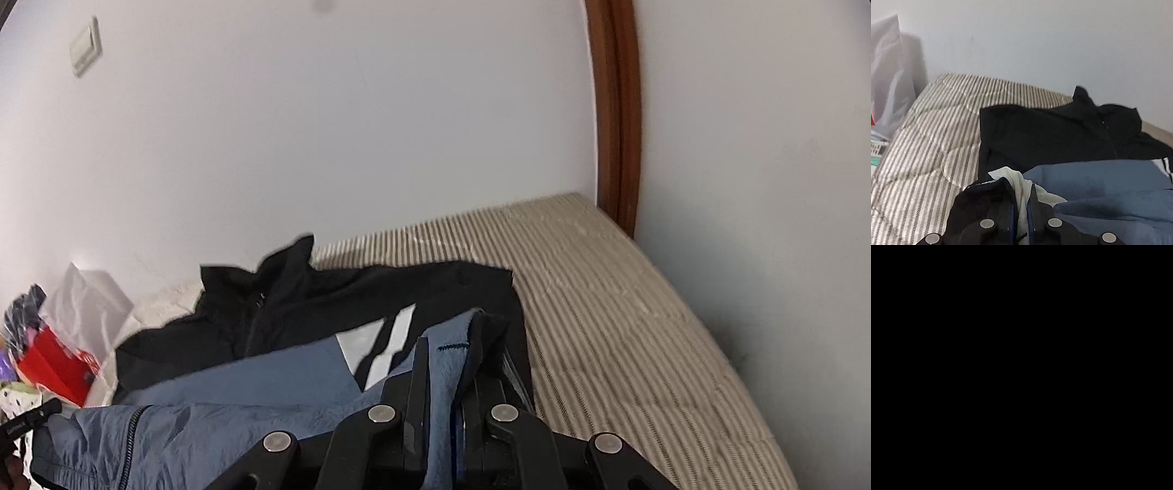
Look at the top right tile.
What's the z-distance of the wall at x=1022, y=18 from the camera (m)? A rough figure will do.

0.34

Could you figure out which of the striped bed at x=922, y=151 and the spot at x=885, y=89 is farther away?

spot at x=885, y=89

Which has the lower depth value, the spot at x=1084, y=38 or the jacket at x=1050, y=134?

jacket at x=1050, y=134

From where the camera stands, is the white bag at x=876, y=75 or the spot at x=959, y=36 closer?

white bag at x=876, y=75

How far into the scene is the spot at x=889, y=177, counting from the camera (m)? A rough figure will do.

0.17

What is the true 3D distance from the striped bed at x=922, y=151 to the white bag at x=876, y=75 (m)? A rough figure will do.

0.24

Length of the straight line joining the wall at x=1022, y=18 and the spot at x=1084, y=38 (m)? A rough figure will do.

0.15

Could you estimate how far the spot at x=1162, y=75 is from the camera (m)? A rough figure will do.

0.41

